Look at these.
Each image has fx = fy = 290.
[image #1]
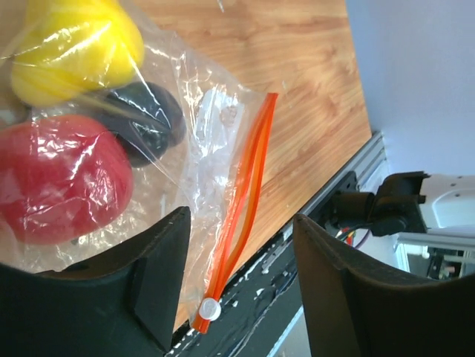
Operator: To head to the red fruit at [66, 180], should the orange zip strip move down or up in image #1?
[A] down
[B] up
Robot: B
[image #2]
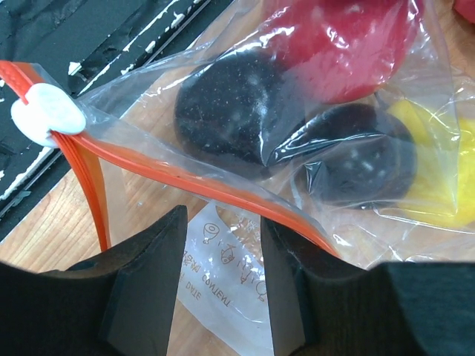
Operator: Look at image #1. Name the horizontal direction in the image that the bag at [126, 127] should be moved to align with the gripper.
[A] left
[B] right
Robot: B
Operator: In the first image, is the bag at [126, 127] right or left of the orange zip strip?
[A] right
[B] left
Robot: B
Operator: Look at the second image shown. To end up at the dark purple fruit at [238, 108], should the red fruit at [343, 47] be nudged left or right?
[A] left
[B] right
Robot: A
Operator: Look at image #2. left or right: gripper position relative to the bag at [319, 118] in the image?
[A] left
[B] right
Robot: A
